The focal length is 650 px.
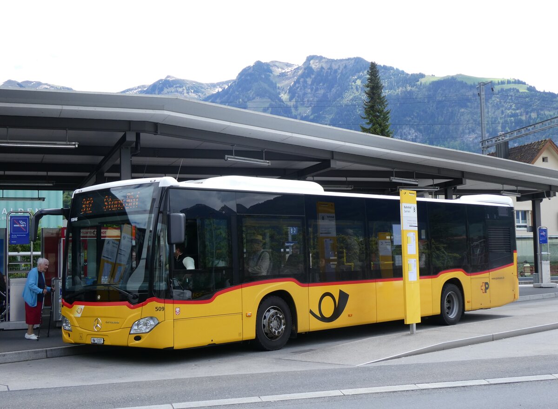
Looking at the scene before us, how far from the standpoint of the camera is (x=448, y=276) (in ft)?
51.6

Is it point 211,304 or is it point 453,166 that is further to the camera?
point 453,166

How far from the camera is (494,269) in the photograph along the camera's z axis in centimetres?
1711

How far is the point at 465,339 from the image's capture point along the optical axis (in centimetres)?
1234

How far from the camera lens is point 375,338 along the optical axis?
1277 centimetres

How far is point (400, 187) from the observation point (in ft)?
94.7

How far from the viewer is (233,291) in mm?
11094

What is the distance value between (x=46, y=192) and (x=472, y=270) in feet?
90.3

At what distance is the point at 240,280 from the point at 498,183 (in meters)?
17.9

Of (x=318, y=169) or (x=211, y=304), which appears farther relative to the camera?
(x=318, y=169)

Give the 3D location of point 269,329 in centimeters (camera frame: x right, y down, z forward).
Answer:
(-16, 225, 1177)

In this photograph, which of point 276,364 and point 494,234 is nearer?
point 276,364

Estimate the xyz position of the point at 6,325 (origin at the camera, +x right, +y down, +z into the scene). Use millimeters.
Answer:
(-6210, 2747, 14852)

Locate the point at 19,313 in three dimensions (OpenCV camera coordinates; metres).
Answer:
(-6.00, 2.54, 15.11)

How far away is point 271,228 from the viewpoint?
12008 mm

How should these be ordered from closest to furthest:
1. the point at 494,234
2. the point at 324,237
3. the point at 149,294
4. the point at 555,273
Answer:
the point at 149,294 → the point at 324,237 → the point at 494,234 → the point at 555,273

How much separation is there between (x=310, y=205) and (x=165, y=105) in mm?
4170

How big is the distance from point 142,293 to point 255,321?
2283 mm

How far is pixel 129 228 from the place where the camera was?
1057 cm

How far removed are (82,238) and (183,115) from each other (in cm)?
448

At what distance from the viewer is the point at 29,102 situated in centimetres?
1331

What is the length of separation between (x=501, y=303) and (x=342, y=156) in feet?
20.4

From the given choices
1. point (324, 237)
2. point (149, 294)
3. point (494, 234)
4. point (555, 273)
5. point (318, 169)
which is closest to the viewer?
point (149, 294)
